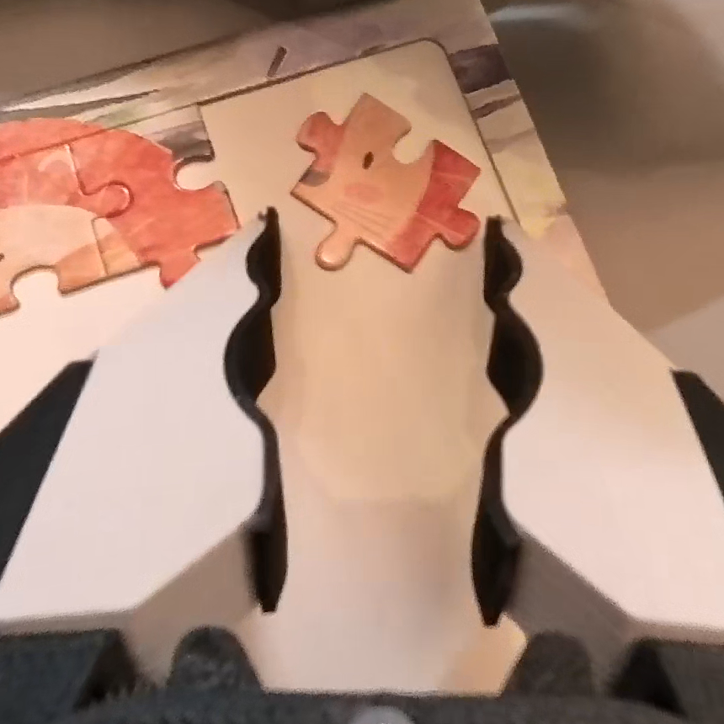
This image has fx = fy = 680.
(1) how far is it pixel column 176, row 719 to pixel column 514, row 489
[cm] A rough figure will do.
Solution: Somewhere around 4 cm.
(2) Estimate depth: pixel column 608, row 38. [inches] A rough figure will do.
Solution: Depth: 6 in.
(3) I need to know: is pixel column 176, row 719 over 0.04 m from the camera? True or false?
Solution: True
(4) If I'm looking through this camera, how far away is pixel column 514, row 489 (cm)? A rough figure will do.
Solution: About 8 cm from the camera.
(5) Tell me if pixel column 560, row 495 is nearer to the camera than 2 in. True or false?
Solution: False
